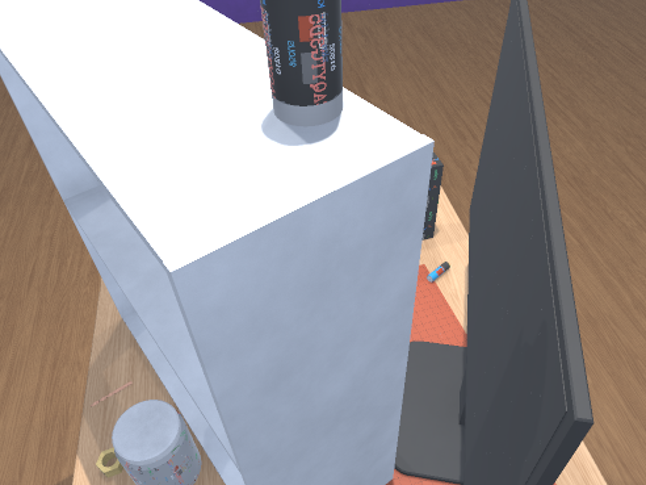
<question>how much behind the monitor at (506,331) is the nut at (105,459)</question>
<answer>About 317 mm further away.</answer>
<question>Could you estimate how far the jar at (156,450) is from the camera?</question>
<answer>About 622 mm from the camera.</answer>
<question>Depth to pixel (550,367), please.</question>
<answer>Depth: 277 mm.</answer>
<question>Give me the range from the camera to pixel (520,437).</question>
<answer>325 mm from the camera.</answer>
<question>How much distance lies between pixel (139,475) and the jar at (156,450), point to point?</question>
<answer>The distance is about 46 mm.</answer>
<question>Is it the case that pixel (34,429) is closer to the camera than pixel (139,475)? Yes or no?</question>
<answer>no</answer>
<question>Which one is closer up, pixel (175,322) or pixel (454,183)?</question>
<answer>Pixel (175,322), by the look of it.</answer>
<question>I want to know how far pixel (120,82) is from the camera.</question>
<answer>It's roughly 421 mm from the lens.</answer>
